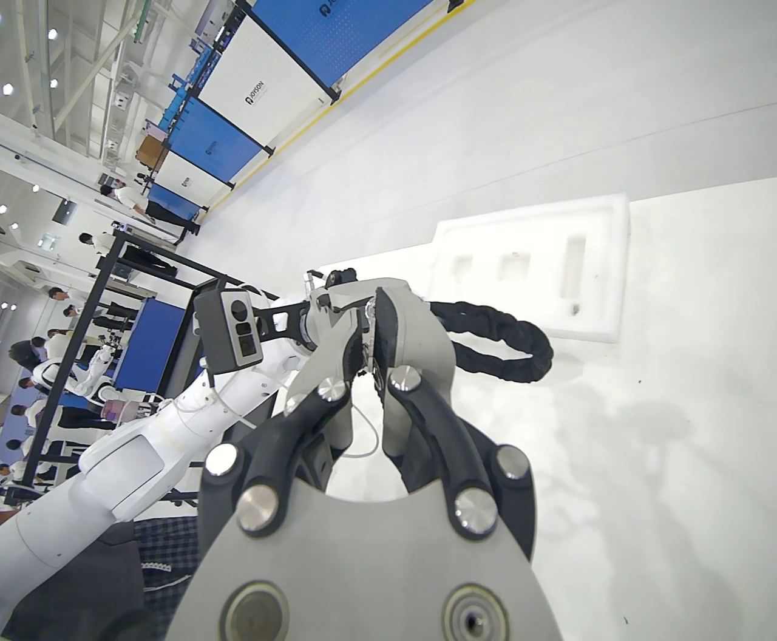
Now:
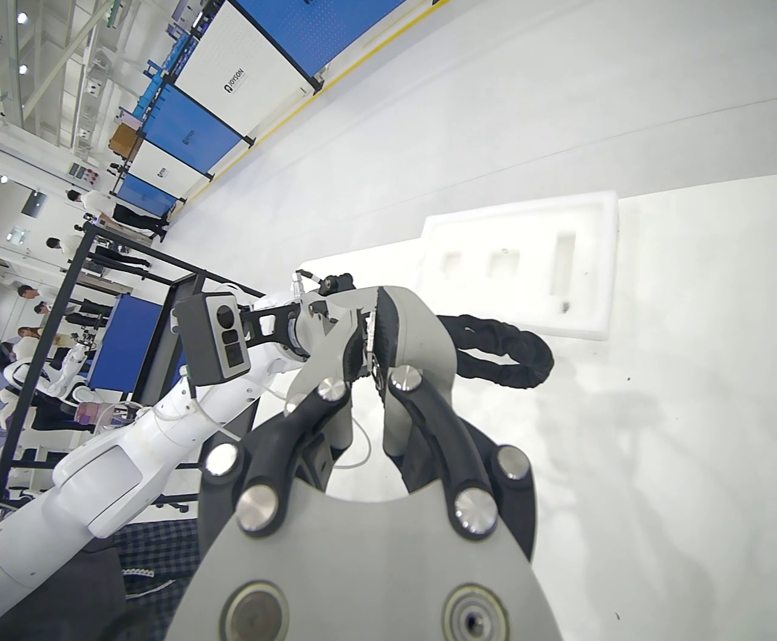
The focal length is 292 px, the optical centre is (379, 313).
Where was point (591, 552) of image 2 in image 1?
[601, 555]
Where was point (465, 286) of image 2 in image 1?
[476, 288]
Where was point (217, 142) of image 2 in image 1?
[238, 152]
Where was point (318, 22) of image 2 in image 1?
[335, 34]
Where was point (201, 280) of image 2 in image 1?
[222, 284]
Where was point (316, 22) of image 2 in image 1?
[333, 34]
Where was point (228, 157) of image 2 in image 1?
[249, 166]
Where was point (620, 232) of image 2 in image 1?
[632, 234]
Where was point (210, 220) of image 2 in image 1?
[231, 227]
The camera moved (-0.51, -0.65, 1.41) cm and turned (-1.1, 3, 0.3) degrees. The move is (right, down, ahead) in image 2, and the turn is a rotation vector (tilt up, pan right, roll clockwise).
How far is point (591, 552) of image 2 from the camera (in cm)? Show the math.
Same point in image 1: (601, 555)
Lens distortion: too large to triangulate
Depth ≈ 31.1 cm
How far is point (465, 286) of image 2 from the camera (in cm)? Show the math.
Same point in image 1: (476, 288)
Lens distortion: small
With the camera's turn undone = (476, 288) rotated by (1.1, -3, -0.3) degrees = (459, 282)
Parallax in x = 459 - 465 = -6 px, too small to triangulate
Depth ≈ 48.7 cm
